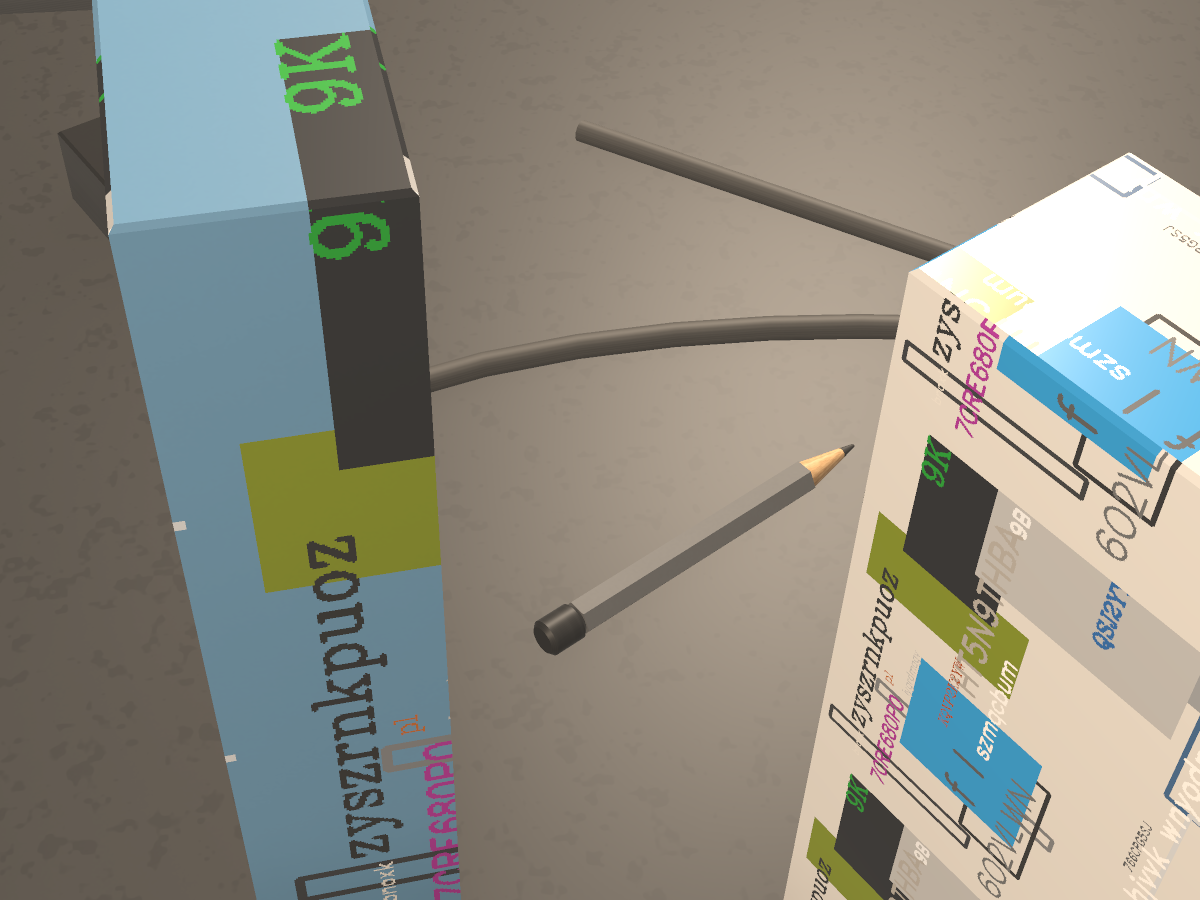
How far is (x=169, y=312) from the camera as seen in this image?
0.220m

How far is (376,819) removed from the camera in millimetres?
311

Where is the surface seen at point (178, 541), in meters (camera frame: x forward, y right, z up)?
(0.249, -0.059, -0.013)

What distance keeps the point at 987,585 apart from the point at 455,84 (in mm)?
332

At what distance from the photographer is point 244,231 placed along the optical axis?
213mm

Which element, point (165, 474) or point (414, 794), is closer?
point (165, 474)

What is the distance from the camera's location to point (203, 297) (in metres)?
0.219

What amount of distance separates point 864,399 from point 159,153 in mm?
252

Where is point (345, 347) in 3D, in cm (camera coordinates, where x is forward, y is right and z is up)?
(23.1, -3.3, 1.3)

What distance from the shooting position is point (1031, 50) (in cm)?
54.8

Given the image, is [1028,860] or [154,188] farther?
[1028,860]

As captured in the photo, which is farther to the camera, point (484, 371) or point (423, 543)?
point (484, 371)

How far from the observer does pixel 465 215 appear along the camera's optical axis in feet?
1.592

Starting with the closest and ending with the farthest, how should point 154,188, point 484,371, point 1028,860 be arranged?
point 154,188 → point 1028,860 → point 484,371

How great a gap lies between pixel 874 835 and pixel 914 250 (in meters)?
0.221

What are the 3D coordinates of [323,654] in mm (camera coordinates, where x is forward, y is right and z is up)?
(275, -43, -32)

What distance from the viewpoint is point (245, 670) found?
0.273m

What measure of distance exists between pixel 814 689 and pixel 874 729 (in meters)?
0.103

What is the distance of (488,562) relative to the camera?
40.0 cm

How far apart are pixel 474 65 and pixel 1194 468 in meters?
0.373

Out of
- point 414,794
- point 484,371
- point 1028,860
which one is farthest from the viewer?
point 484,371

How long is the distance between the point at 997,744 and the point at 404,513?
90mm

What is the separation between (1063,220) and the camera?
226 millimetres
